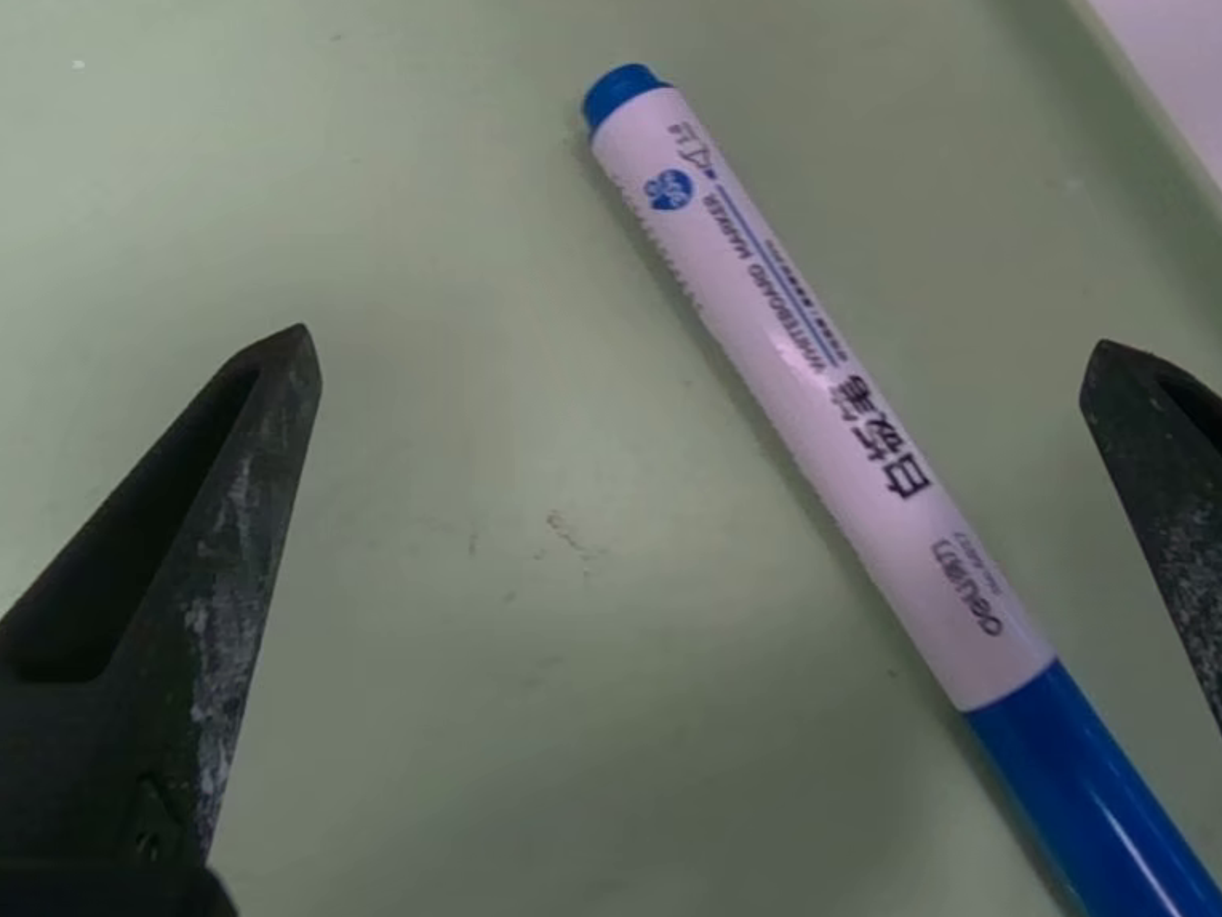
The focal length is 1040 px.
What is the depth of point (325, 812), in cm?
15.7
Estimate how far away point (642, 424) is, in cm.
16.4
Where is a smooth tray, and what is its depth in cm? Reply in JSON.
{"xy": [0, 140], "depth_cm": 18.5}
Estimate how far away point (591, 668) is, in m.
0.16
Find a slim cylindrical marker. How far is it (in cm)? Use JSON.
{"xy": [824, 434], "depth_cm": 14.5}
